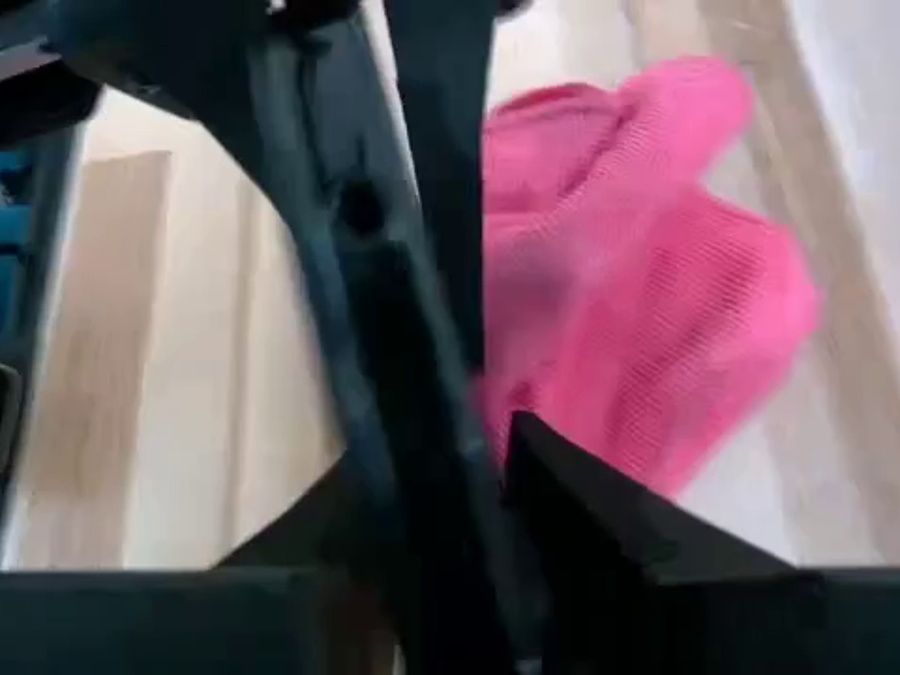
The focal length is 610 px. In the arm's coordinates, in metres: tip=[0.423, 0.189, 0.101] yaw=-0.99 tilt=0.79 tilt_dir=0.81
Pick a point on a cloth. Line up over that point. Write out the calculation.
Cloth: pixel (651, 299)
Going straight down, the gripper lands at: (506, 516)
Offset right in the image ≈ 0.048 m
Offset up in the image ≈ 0.053 m
Image right, in the arm's axes = (cos(yaw), sin(yaw)) = (cos(-0.99), sin(-0.99)) = (0.549, -0.836)
Image up, in the arm's axes = (-sin(yaw), cos(yaw)) = (0.836, 0.549)
Move = offset right * image right + offset up * image up = 0.048 * (0.549, -0.836) + 0.053 * (0.836, 0.549) = (0.071, -0.011) m
New position = tip + move = (0.423, 0.189) + (0.071, -0.011) = (0.494, 0.178) m
Distance to move = sqrt(0.071^2 + (-0.011)^2) = 0.072 m
Lined up already (within 0.02 m)? 0.072 >= 0.02, so no
